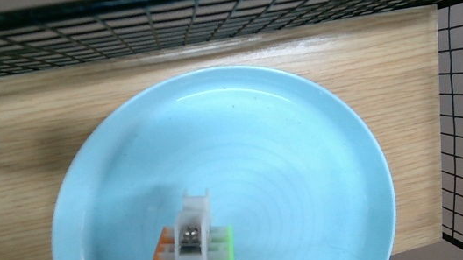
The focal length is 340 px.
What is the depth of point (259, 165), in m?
0.196
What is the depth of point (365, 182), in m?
0.203
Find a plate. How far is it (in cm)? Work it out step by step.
Location: (224, 207)
Endpoints: (59, 195), (394, 195)
Apparent size = 394 - 59 = 335 px
True size ~ 18.4 cm
Depth = focal length * true size / apparent size = 340 * 18.4 / 335 = 18.7 cm
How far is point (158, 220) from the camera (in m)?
0.191
